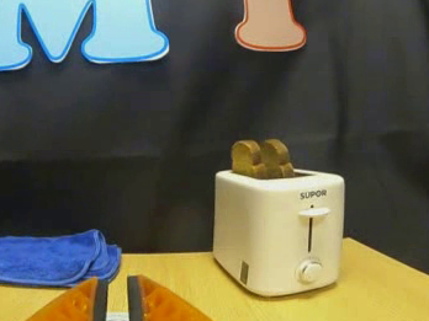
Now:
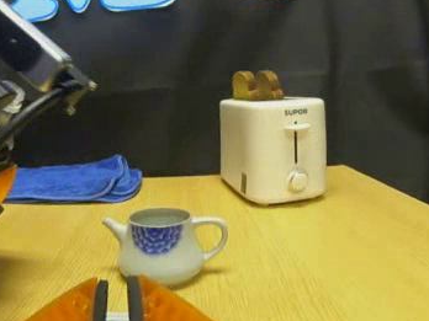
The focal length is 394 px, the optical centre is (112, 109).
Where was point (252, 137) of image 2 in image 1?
[258, 221]
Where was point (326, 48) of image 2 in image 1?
[333, 109]
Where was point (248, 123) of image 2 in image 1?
[254, 206]
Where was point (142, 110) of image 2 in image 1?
[123, 177]
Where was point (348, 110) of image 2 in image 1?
[355, 177]
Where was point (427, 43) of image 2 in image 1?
out of view
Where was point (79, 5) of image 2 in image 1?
[56, 54]
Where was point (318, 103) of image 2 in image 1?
[337, 182]
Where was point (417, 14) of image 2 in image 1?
out of view
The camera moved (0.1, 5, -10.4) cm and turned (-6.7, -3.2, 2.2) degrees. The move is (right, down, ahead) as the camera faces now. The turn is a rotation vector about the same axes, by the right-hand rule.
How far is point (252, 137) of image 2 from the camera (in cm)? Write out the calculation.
Match in image 1: (258, 221)
Lens distortion: too large to triangulate
Estimated depth ≈ 52.6 cm
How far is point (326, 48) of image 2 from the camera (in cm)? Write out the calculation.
Match in image 1: (333, 109)
Lens distortion: too large to triangulate
Estimated depth ≈ 73.5 cm
